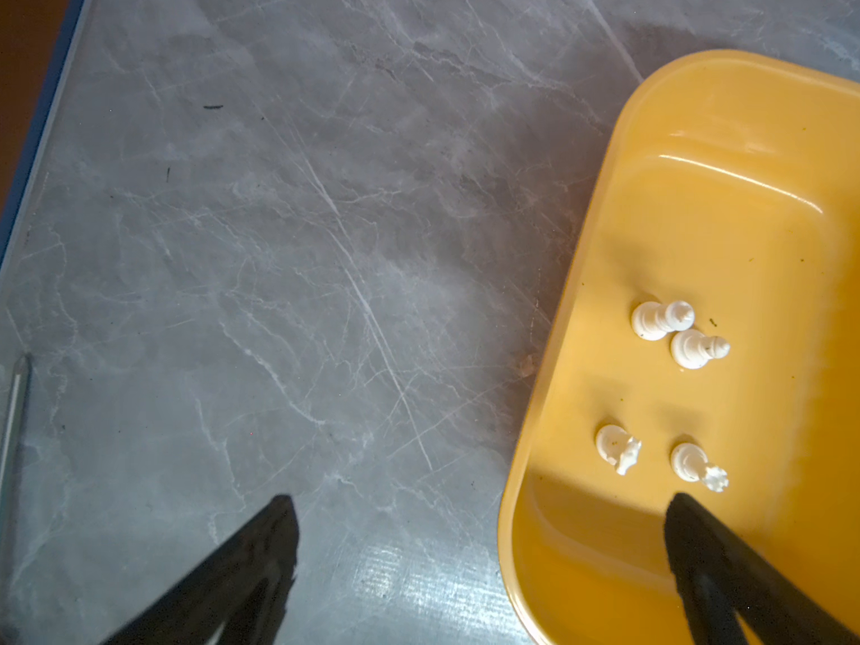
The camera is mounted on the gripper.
(1) Operator check: the yellow tub seen at [774, 67] left or right of TCP?
Solution: Right.
(2) Along the gripper's pointing direction, would the yellow tub seen at [774, 67] lie beyond a 50 millimeters advance?
Solution: Yes.
